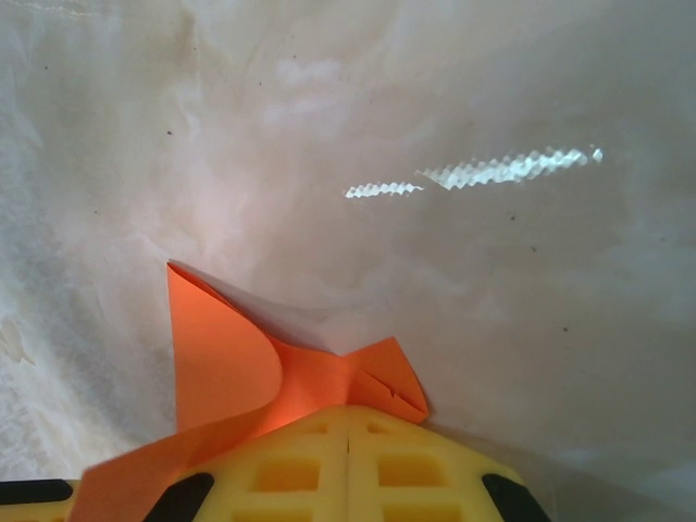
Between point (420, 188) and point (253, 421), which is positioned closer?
point (420, 188)

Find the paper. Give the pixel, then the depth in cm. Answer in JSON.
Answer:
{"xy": [223, 360], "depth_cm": 11.1}

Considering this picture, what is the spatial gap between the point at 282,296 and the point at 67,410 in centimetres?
18.0

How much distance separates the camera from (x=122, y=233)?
0.415 ft

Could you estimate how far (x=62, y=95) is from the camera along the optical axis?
122 mm

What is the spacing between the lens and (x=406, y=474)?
0.072 m

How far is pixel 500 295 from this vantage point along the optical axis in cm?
6.7

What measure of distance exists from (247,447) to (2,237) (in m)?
0.181

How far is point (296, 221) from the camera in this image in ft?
0.282

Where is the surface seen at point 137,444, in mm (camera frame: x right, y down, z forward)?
(-85, 72, 171)

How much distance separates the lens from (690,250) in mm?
51

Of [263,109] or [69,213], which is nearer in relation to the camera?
[263,109]

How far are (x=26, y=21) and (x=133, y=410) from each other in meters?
0.132

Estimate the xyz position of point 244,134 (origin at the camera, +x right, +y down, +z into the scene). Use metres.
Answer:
(-0.021, -0.027, 0.087)

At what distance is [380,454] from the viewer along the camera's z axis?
70mm

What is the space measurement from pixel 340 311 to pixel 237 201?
0.110 ft

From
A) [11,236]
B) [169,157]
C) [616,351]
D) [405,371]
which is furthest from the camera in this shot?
[11,236]

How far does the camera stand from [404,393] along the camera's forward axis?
0.083 m
